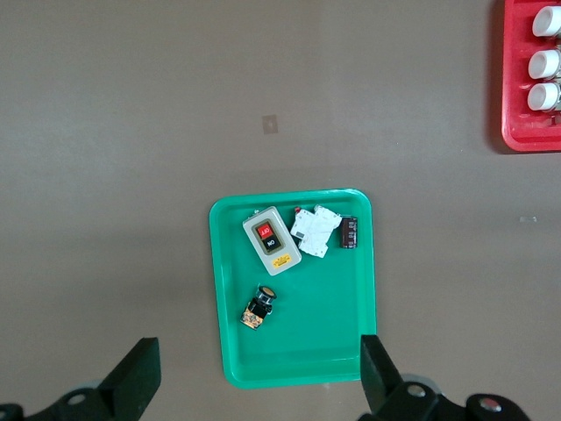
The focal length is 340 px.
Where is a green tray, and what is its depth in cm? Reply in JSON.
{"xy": [304, 344], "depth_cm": 59.9}
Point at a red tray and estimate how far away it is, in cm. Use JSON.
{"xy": [530, 131], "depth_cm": 56.6}
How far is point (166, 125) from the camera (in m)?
0.56
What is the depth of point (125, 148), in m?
0.56
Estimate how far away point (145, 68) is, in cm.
54.5
